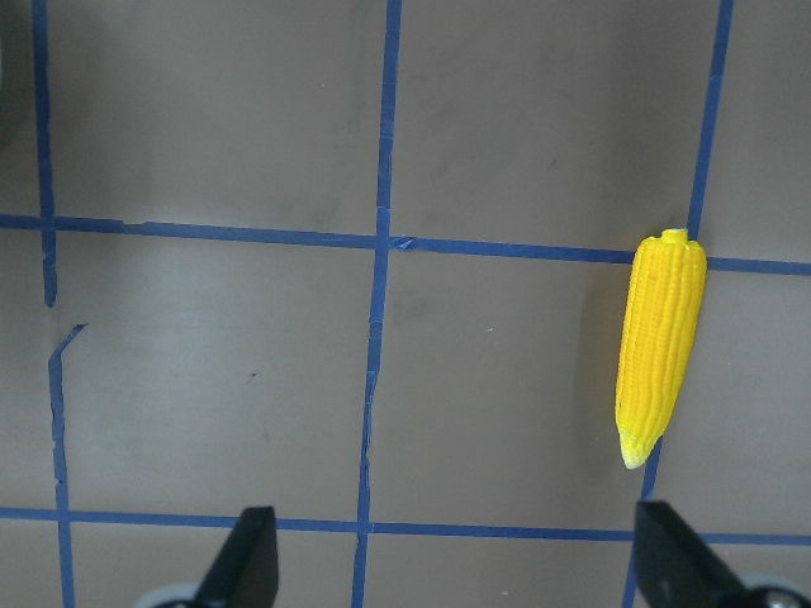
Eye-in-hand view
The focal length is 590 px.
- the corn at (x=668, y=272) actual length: 19 centimeters
